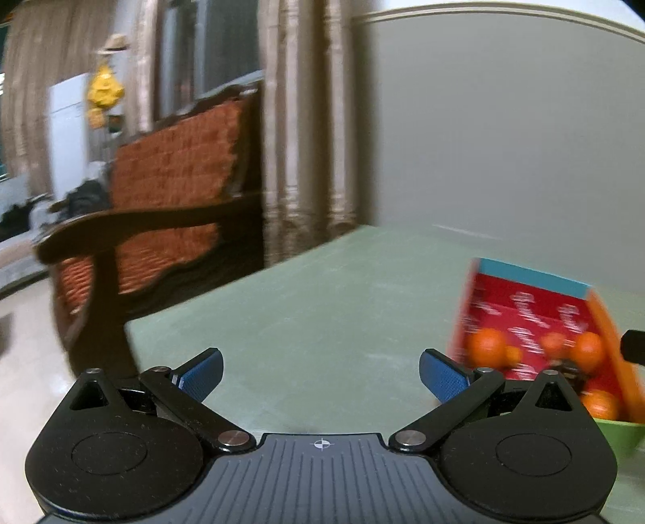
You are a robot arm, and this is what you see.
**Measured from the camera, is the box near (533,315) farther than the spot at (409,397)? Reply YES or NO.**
YES

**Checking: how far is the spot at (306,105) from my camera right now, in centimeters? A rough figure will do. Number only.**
60

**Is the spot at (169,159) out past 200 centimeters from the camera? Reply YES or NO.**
NO

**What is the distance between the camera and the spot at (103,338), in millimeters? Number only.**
513

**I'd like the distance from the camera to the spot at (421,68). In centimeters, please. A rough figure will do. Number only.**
53

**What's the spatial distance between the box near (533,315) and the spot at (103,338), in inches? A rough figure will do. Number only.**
30

